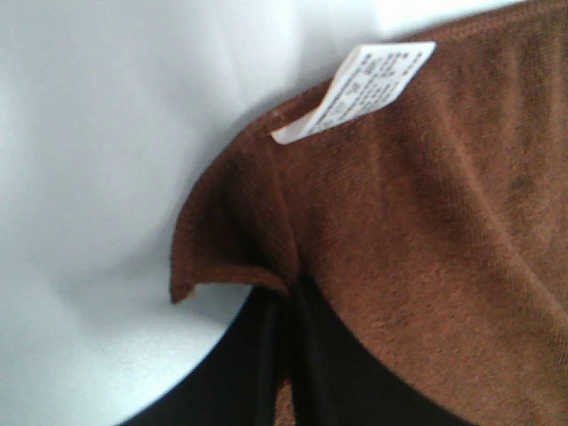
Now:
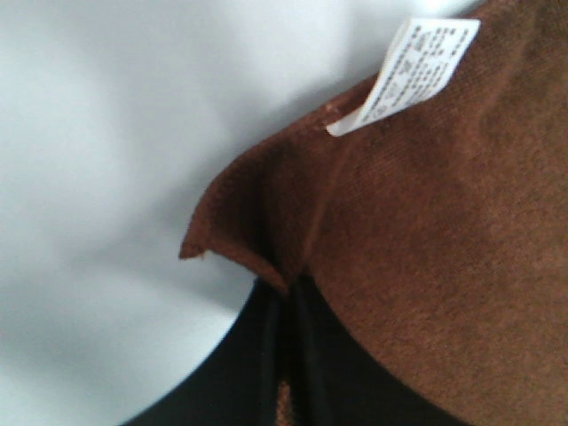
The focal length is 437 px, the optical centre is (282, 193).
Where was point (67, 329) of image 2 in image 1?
out of view
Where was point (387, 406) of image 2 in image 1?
on the gripper
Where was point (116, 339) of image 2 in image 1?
out of view
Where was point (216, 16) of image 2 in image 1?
out of view
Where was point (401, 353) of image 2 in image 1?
hidden
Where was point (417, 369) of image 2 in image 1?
hidden
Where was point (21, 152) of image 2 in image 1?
out of view
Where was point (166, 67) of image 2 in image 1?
out of view
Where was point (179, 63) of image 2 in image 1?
out of view
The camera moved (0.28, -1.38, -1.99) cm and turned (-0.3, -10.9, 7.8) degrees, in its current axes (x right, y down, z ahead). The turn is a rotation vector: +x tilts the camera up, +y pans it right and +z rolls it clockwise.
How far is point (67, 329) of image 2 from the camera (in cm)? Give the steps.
In image 1: out of view, so can't triangulate
Depth by eye ≈ 11.8 cm
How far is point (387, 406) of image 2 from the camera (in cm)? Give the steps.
In image 1: it moves with the camera, so can't triangulate
Depth by eye ≈ 6.3 cm
